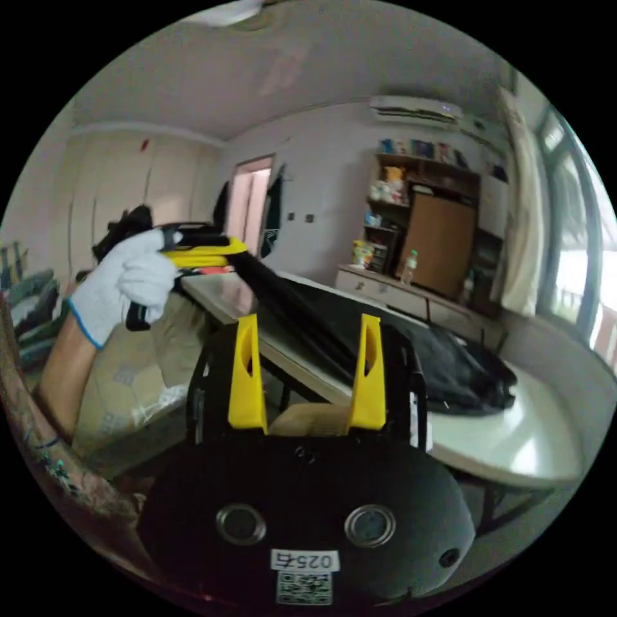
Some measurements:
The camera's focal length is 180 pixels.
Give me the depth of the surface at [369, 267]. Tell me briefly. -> 1.83 m.
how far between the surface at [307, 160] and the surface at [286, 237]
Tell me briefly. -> Around 1.17 m, point to point.
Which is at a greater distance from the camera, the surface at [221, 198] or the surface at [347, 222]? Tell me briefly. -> The surface at [221, 198] sits farther back.
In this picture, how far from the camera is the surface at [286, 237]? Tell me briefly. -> Estimated at 2.52 m.
